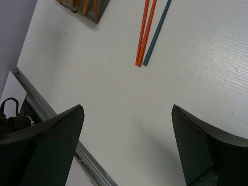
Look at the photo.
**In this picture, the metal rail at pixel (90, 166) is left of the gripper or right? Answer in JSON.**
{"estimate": "left"}

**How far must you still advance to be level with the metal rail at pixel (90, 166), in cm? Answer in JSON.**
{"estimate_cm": 1.6}

